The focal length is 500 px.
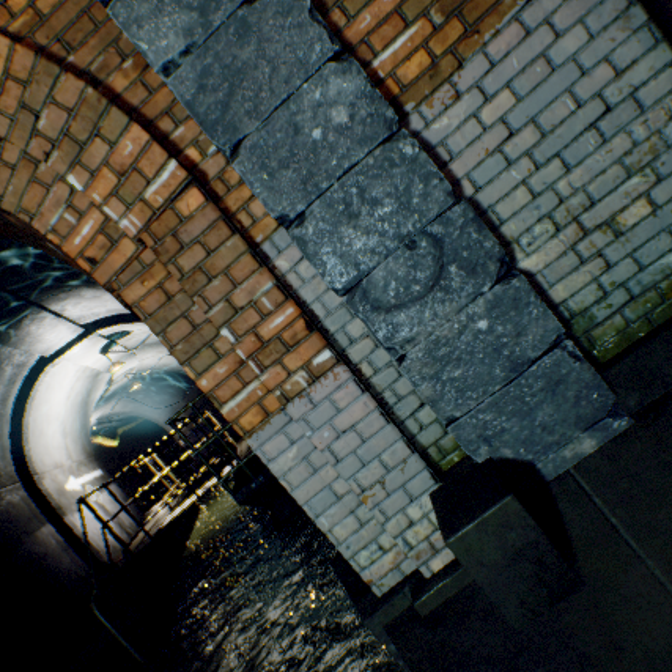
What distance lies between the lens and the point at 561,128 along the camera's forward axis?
7.20 feet

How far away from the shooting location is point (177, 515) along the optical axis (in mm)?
9356

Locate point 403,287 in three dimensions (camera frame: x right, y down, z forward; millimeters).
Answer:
(300, -207, 2208)

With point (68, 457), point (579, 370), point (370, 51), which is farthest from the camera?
point (68, 457)

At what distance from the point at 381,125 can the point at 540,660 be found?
2.17 m

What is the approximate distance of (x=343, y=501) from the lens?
2543 mm

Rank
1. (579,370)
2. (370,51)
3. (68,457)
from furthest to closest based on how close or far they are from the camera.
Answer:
(68,457)
(370,51)
(579,370)

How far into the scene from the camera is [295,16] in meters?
2.14

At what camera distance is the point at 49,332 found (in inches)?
340

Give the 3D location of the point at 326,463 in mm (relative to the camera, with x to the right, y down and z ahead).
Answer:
(-44, 657, 2539)

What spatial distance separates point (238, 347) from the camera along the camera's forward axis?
2370 mm

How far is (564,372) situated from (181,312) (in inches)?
71.5

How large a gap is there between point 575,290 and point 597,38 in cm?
102

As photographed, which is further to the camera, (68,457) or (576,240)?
(68,457)

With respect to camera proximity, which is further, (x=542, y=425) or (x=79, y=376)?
(x=79, y=376)

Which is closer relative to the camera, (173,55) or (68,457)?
(173,55)

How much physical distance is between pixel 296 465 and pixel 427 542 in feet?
2.46

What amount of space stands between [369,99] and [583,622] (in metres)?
2.20

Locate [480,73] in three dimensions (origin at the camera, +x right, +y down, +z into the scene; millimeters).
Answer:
(629, -1125, 2228)

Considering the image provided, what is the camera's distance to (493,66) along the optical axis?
221 centimetres

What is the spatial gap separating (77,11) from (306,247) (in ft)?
4.91

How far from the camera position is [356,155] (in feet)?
7.12

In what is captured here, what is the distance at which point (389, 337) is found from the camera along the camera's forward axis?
224 centimetres
